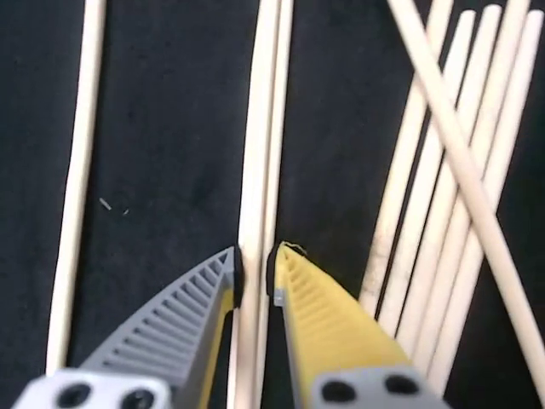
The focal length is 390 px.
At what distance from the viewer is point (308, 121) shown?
14.5cm

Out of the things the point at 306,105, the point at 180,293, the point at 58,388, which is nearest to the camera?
the point at 58,388

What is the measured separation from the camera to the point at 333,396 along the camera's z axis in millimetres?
75

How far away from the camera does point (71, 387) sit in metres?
0.073

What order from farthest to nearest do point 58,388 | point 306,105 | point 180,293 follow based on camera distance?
point 306,105 → point 180,293 → point 58,388

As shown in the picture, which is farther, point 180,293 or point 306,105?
point 306,105

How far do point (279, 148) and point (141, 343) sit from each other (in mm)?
85

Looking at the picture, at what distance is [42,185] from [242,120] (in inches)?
3.42

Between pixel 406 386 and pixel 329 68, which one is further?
pixel 329 68

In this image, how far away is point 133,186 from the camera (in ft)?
0.507

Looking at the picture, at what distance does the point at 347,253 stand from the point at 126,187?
0.092 m

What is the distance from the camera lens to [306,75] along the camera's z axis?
0.142 metres

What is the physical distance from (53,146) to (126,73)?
4.3 cm

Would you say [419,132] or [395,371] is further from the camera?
[419,132]

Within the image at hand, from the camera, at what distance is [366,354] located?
0.272 ft

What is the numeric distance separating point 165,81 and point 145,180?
39 mm

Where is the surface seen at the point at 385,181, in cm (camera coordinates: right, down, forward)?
(4.6, -0.7, 14.7)

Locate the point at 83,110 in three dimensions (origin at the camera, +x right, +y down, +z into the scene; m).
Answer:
(-0.068, -0.033, 0.147)

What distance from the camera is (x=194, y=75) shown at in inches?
5.66

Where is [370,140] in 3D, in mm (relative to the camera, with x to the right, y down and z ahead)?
(40, -22, 144)

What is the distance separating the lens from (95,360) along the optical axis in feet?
0.268

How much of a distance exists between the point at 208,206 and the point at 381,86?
79mm

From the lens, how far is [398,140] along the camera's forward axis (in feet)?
0.469
